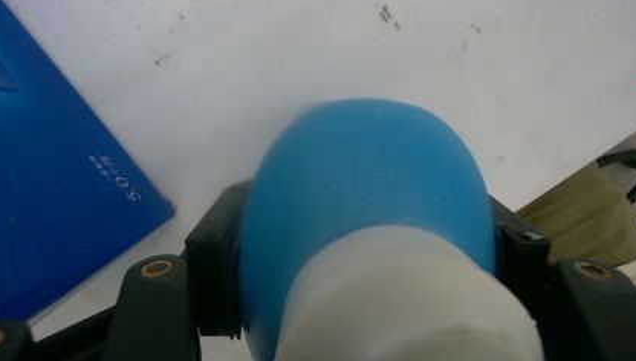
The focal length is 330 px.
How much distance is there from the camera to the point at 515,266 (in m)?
0.08

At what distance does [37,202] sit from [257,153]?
0.12 metres

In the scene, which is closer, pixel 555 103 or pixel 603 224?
pixel 555 103

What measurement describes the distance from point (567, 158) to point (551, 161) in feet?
0.04

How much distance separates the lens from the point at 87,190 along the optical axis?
0.16 metres

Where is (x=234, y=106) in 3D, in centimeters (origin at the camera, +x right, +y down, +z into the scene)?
(-5.4, -4.8, 21.2)

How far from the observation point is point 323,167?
3.06 inches

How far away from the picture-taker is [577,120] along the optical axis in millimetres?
224

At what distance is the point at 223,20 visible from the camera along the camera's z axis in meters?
0.20

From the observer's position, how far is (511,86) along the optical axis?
21.8cm

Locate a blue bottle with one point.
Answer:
(361, 204)

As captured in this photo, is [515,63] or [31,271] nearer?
[31,271]

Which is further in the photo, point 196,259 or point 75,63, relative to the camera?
point 75,63

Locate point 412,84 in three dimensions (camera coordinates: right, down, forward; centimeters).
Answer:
(6.1, -6.2, 21.5)

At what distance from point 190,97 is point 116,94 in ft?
0.15

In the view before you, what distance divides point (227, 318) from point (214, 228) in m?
0.02

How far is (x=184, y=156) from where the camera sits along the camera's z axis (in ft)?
0.71

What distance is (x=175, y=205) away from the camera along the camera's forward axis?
22.2 cm
